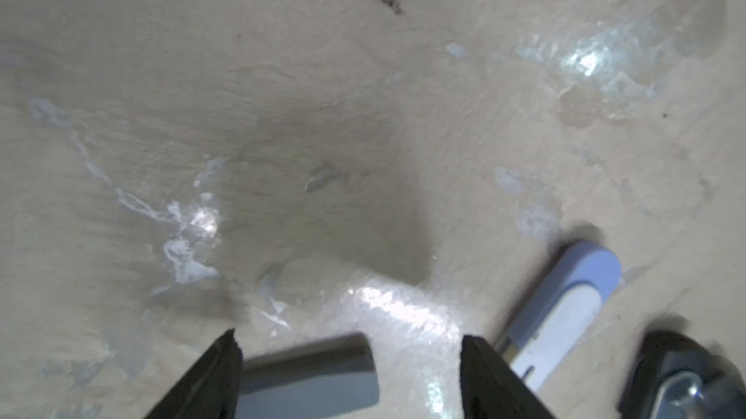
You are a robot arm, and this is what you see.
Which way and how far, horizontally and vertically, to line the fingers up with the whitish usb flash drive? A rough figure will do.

7 centimeters to the right and 0 centimeters up.

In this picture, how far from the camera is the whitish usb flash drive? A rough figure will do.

About 11 centimeters.

